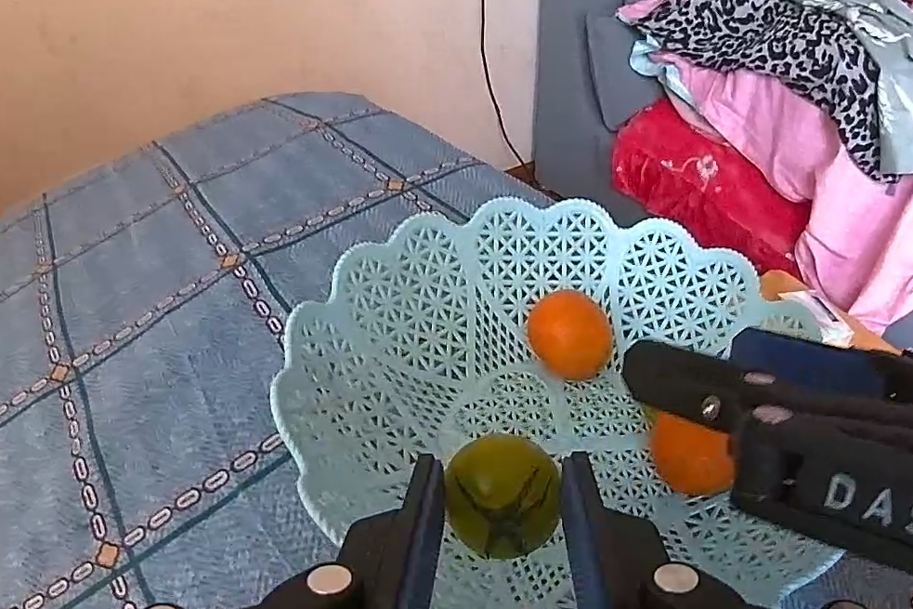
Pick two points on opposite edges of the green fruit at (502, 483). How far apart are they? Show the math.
Physical span ~ 2.9 cm
Opposite edges: (502, 433), (502, 560)
Span in pixels = 560 - 433 = 127 px
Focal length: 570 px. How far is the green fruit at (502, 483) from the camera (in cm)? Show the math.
Distance = focal length * physical span / span in pixels = 570 * 2.9 / 127 = 13.0 cm
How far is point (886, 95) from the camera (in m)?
0.853
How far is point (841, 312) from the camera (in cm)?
97.2
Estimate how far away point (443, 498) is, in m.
0.113
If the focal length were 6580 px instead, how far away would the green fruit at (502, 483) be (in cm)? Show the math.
Distance = focal length * physical span / span in pixels = 6580 * 2.9 / 127 = 150.3 cm
